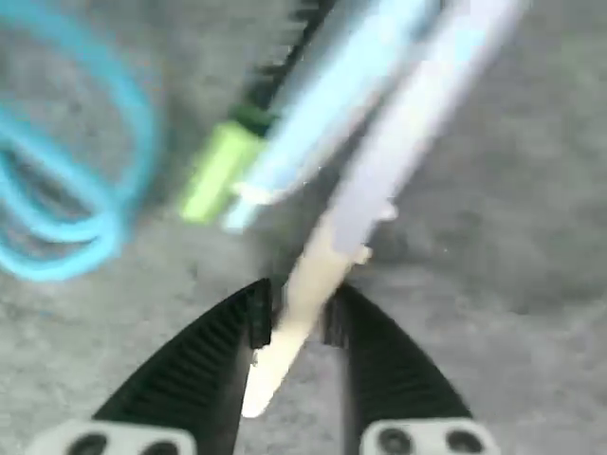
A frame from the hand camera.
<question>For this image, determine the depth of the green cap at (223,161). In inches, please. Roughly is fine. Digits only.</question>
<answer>4</answer>
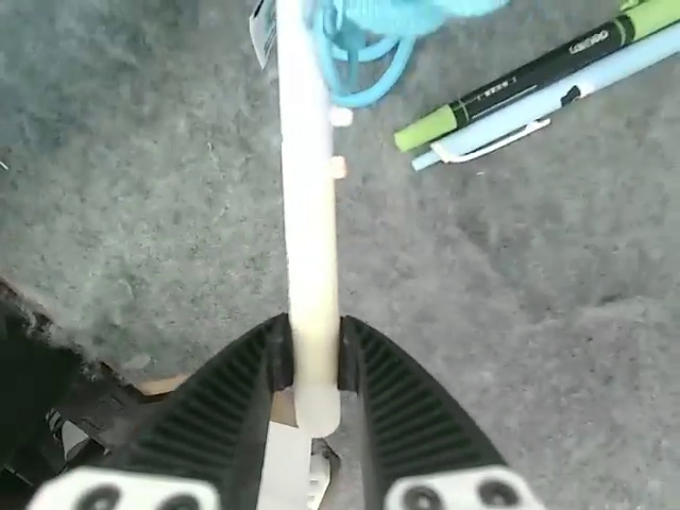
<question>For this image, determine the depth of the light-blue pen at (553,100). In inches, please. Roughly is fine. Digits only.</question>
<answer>8</answer>
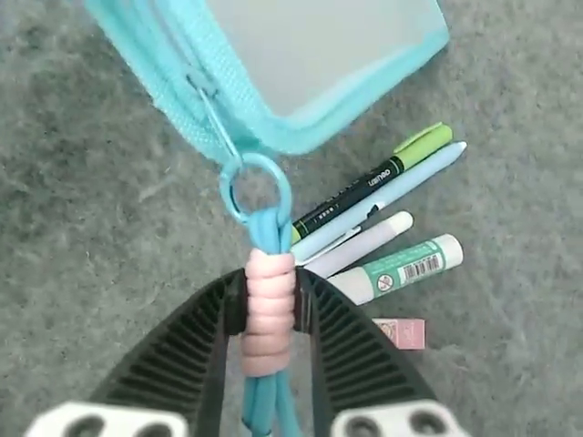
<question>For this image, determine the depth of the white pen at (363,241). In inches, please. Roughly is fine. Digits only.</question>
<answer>9</answer>
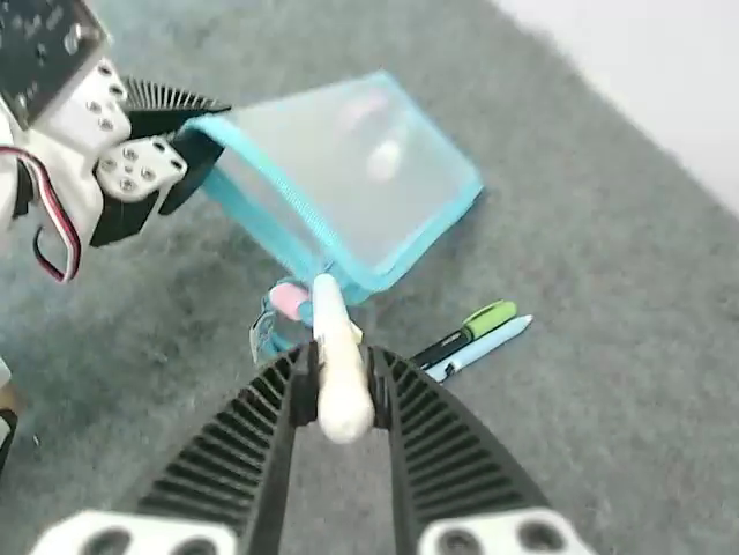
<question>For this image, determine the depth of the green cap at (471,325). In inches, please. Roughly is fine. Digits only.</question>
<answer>14</answer>
